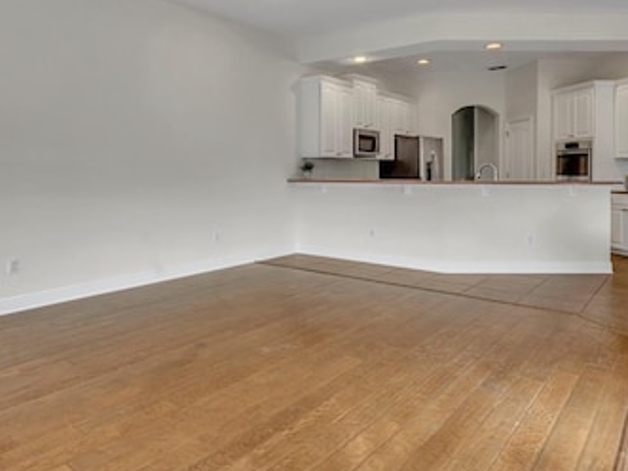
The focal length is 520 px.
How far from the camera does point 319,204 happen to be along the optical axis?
709 cm

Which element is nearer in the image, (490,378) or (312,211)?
(490,378)

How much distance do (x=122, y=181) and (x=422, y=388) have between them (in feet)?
10.6

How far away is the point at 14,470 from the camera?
80.6 inches

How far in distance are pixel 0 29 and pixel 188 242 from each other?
111 inches

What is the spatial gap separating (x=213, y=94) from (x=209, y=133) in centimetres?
47

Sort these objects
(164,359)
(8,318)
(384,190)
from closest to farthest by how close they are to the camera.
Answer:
1. (164,359)
2. (8,318)
3. (384,190)

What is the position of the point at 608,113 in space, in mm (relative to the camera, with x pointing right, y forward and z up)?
(3905, 7751, 1731)

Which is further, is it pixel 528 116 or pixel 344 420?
pixel 528 116

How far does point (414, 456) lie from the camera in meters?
2.40

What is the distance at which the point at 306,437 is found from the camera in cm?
247

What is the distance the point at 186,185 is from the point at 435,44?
10.8 feet

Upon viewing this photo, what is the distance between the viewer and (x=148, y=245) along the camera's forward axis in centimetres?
512

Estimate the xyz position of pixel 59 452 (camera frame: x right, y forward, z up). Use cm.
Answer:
(-110, 219, -92)

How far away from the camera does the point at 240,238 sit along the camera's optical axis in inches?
250

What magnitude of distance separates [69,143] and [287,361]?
2689mm

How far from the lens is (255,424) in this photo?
2550 millimetres

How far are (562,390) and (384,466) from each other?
131 centimetres

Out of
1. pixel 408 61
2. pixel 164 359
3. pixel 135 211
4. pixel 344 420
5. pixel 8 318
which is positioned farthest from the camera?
pixel 408 61

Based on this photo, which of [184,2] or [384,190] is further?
[384,190]

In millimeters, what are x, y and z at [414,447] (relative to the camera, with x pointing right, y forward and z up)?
(397, 2474, -889)

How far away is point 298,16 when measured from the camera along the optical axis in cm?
585

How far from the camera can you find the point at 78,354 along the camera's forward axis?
3.21 meters
